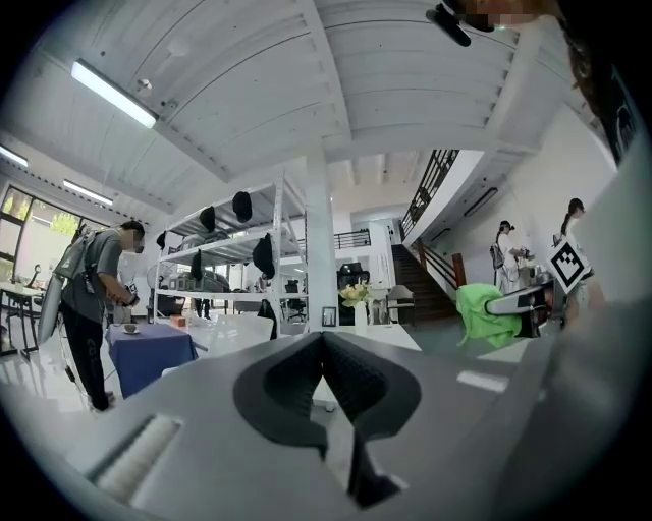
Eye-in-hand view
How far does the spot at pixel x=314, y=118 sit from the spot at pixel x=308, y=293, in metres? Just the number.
1.893
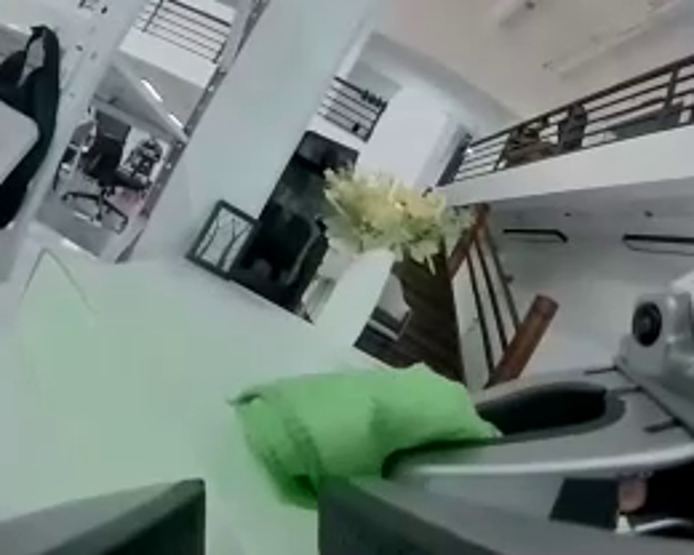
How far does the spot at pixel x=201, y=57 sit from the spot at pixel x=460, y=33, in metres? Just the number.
3.932
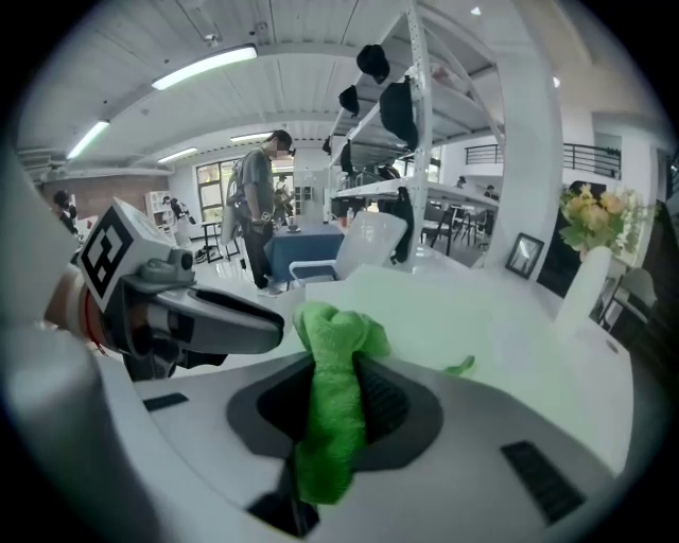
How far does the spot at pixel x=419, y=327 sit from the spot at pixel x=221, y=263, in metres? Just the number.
3.179
